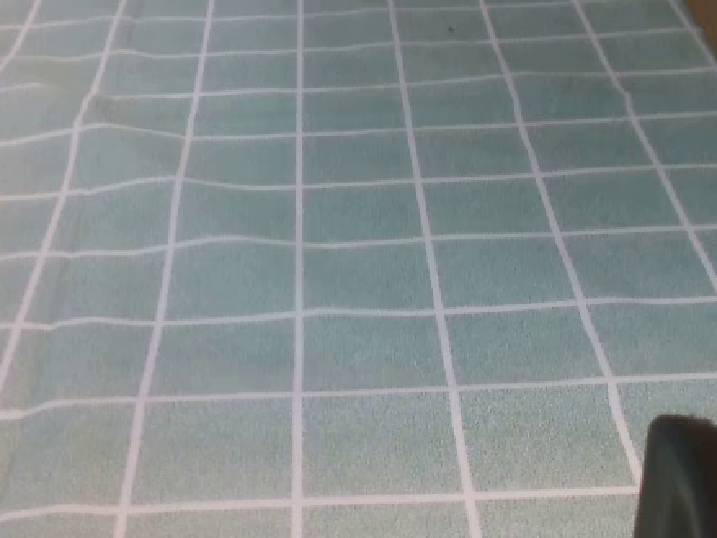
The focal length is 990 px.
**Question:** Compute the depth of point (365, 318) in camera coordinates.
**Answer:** about 312 mm

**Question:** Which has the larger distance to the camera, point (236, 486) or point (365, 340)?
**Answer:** point (365, 340)

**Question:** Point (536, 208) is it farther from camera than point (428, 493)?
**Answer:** yes

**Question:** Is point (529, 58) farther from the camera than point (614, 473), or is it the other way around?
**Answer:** point (529, 58)

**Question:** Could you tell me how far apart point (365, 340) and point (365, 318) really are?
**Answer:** about 10 mm

